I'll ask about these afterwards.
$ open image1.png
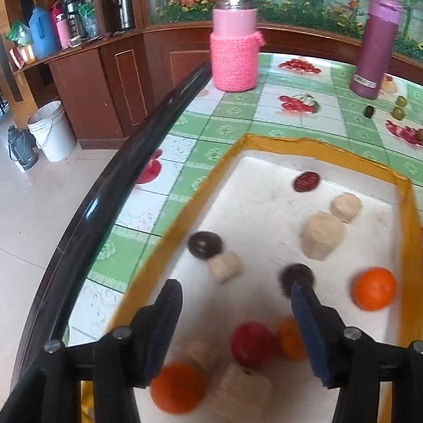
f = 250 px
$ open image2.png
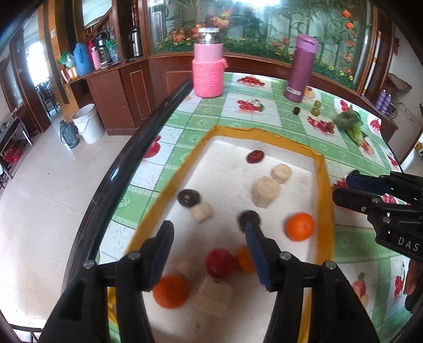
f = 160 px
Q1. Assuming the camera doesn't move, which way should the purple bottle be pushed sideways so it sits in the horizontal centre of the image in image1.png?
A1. left

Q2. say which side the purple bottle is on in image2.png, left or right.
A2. right

